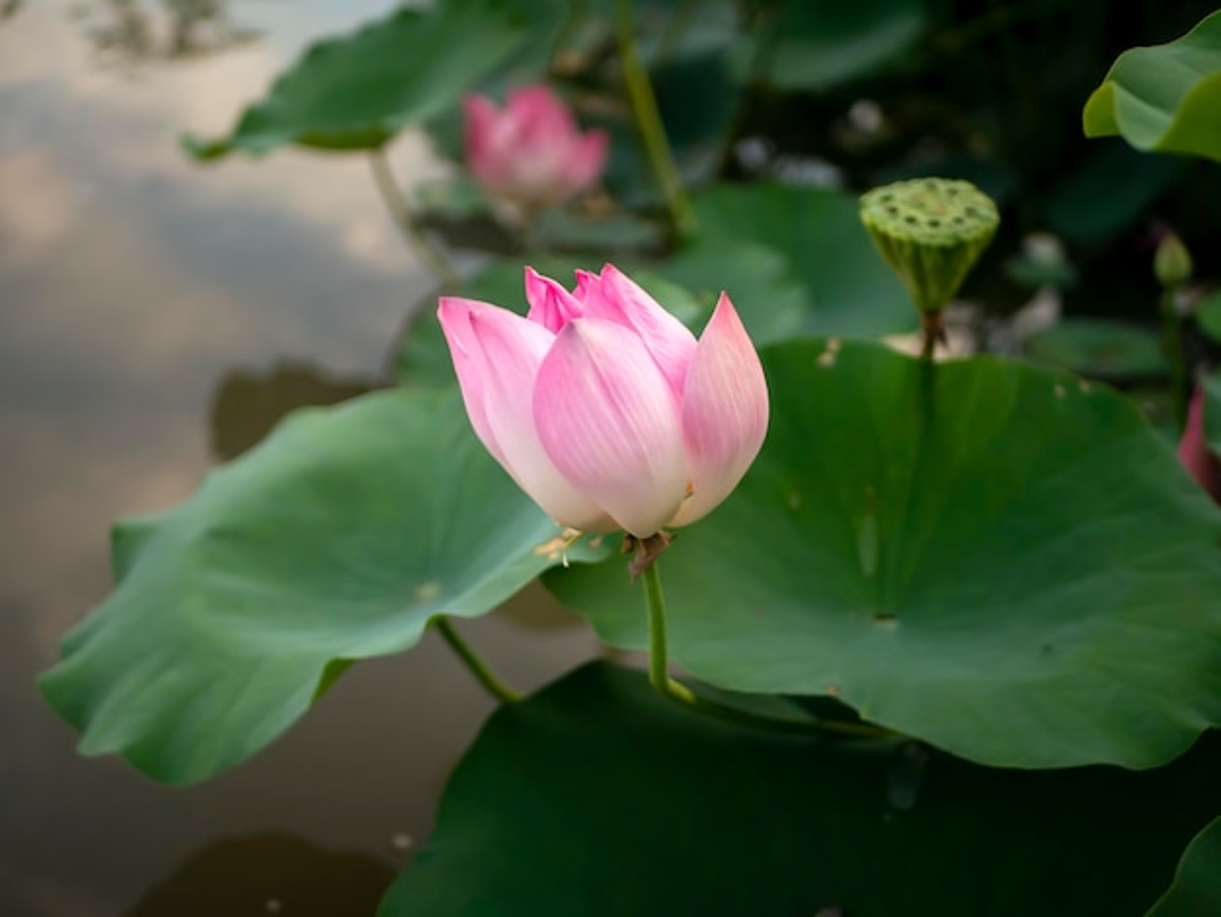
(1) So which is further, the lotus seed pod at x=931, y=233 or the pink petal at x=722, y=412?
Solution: The lotus seed pod.
